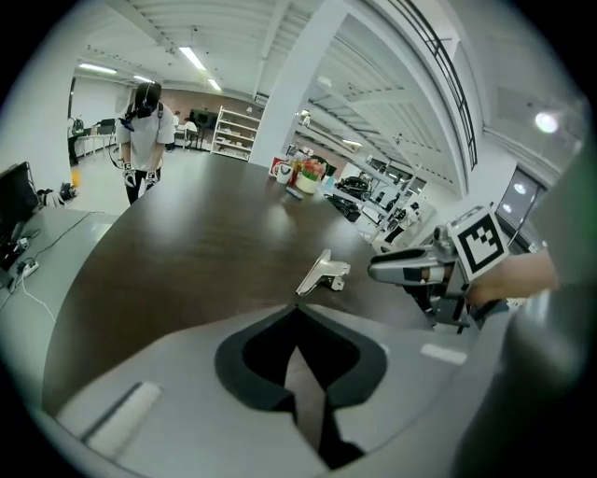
Checking: how far is the surface at (413,146) from my camera right now (centimeters)?

about 248.4 cm

What is the direct line distance between the surface at (236,143) and the surface at (242,304) (centimeters)?

about 548.6 cm

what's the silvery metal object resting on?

the dark brown table

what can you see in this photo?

a dark table with a silvery metal object and some colourful items on it, a person standing behind it, a white shelf, a monitor, ceiling lights and a hand-held device with a black and white marker.

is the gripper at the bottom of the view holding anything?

no, it doesn't seem to be

